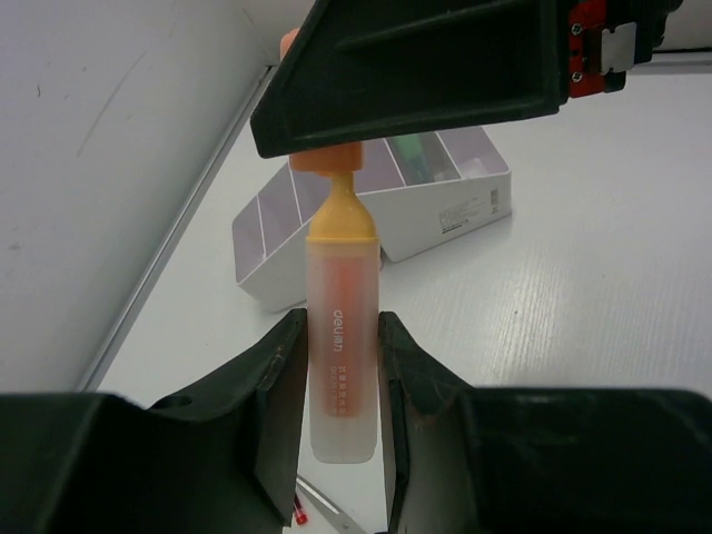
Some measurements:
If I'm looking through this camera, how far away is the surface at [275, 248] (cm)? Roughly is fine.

43 centimeters

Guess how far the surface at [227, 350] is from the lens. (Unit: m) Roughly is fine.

0.50 meters

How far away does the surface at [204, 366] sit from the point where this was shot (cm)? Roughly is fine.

50 centimeters

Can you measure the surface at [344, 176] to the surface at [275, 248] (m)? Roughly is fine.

0.30 meters

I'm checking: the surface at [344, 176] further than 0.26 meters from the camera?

no

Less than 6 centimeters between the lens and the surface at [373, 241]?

no

